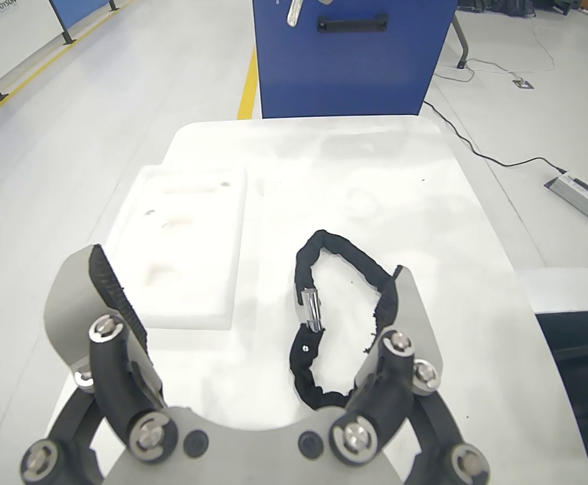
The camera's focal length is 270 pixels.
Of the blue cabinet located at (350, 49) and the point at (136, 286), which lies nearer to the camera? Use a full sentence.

Looking at the blue cabinet located at (350, 49) and the point at (136, 286), what sits nearer the lens is the point at (136, 286).

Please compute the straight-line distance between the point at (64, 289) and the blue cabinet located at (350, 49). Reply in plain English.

Straight-line distance, the point at (64, 289) to the blue cabinet located at (350, 49): 71.1 cm.

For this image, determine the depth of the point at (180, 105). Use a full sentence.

The point at (180, 105) appears at a camera distance of 188.4 cm.

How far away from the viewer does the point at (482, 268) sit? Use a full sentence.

The camera is separated from the point at (482, 268) by 40.7 cm.

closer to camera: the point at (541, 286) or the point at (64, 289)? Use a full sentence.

The nearer to the camera, of the point at (541, 286) and the point at (64, 289), is the point at (64, 289).

